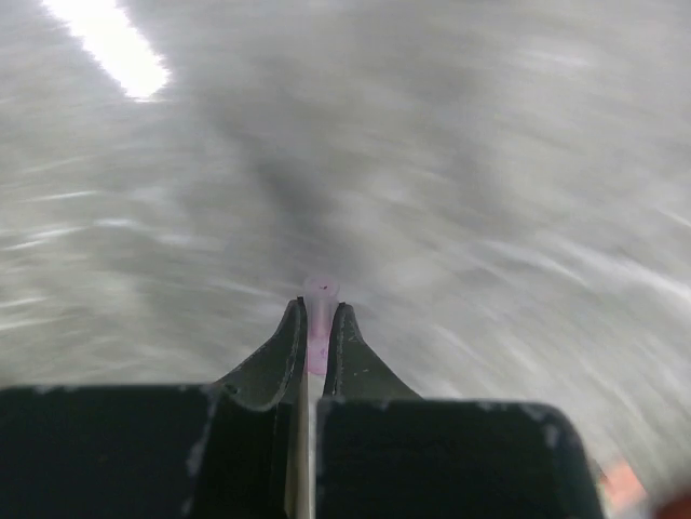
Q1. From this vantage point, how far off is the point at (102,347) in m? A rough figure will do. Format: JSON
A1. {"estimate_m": 0.17}

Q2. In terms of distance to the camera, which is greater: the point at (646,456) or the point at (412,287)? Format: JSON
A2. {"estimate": "point at (646,456)"}

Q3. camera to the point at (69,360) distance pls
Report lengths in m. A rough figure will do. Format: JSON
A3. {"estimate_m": 0.17}

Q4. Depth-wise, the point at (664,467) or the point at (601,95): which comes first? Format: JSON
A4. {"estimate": "point at (601,95)"}

